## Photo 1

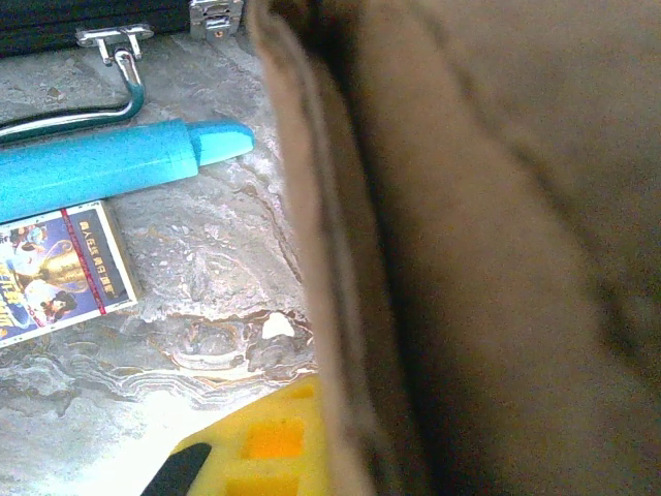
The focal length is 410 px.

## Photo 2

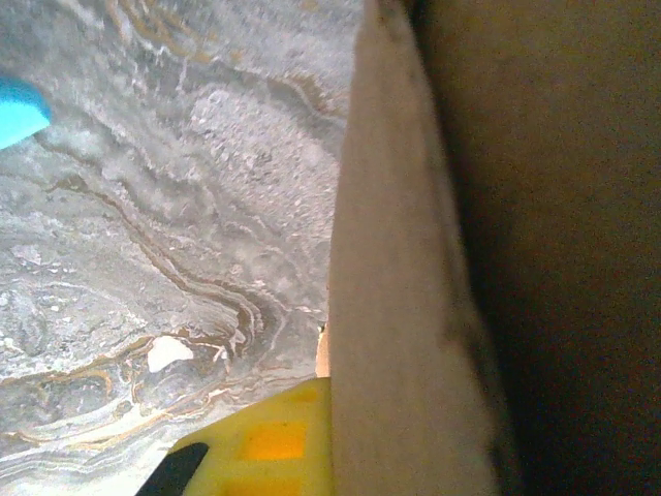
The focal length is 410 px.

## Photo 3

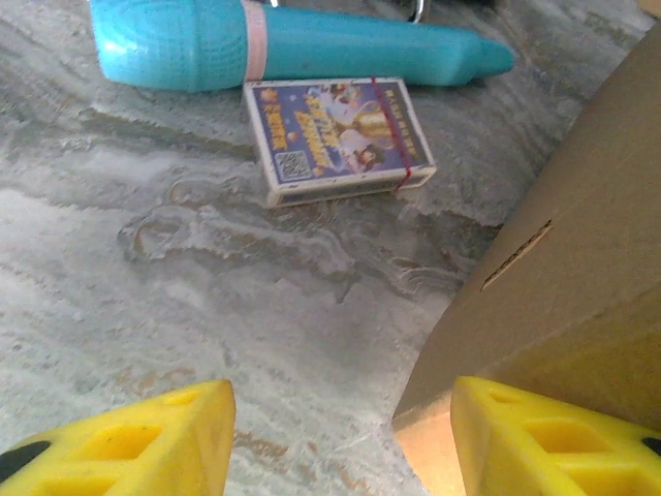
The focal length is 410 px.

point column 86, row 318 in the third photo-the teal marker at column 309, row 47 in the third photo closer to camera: point column 86, row 318 in the third photo
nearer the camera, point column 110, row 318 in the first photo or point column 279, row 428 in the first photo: point column 279, row 428 in the first photo
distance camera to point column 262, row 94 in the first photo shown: 255 mm
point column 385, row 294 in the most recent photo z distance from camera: 199 mm
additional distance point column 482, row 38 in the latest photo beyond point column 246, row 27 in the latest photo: 65 mm
